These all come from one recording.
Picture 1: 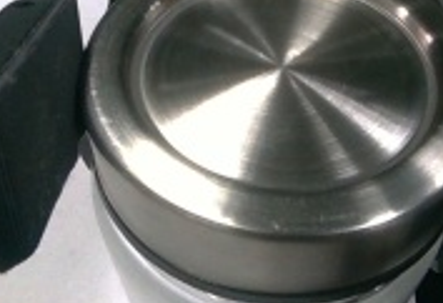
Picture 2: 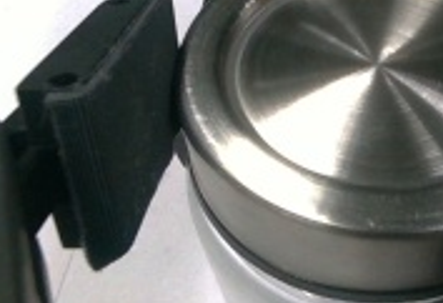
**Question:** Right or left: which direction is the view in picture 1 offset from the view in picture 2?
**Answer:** right

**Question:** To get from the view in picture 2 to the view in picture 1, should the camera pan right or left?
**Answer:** right

